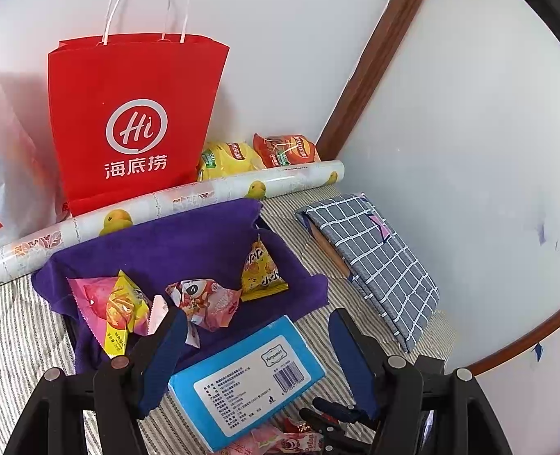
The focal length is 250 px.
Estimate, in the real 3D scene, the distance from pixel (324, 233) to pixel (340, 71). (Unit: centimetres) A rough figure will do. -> About 46 centimetres, straight-line.
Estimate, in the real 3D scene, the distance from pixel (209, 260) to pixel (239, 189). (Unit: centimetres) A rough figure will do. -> About 14 centimetres, straight-line.
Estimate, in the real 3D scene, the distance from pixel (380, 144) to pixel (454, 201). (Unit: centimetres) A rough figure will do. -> About 27 centimetres, straight-line.
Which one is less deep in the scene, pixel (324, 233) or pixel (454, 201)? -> That would be pixel (324, 233).
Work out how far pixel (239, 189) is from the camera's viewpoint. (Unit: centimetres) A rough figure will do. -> About 43 centimetres.
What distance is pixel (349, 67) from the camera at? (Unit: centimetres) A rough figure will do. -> 58 centimetres, roughly.
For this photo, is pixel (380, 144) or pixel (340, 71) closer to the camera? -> Looks like pixel (340, 71).
